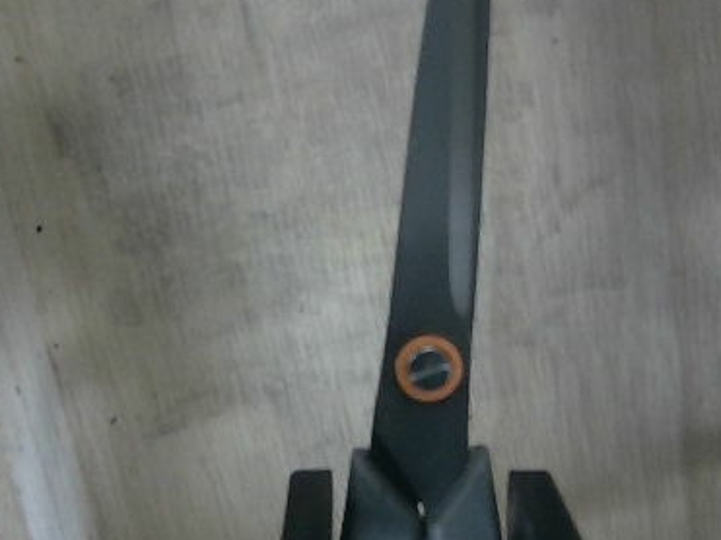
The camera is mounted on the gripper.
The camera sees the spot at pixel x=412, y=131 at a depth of 0.14 m.
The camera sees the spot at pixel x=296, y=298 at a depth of 0.22 m.
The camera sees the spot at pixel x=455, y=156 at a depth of 0.14 m.
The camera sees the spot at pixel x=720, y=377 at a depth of 0.23 m.
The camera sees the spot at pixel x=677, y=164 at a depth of 0.22 m.
